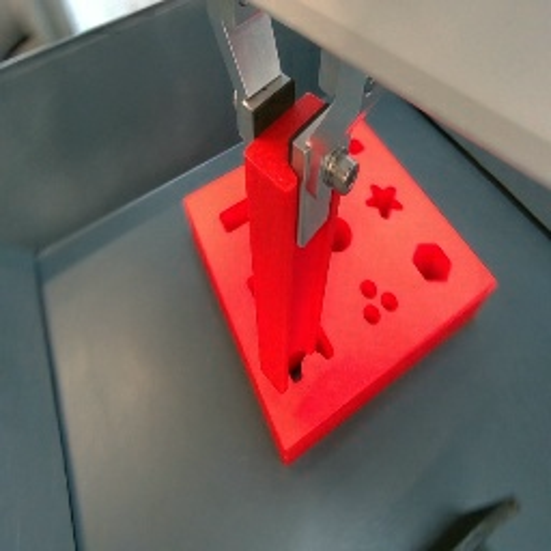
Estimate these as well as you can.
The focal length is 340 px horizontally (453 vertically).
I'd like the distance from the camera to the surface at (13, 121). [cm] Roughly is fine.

34 centimetres.

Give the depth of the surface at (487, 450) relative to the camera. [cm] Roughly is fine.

29 centimetres.

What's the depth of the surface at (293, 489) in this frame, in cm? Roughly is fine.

29 centimetres.

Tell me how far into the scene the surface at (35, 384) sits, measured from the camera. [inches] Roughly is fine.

13 inches.

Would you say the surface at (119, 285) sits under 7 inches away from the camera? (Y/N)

N.

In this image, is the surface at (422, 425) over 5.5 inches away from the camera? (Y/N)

Y.

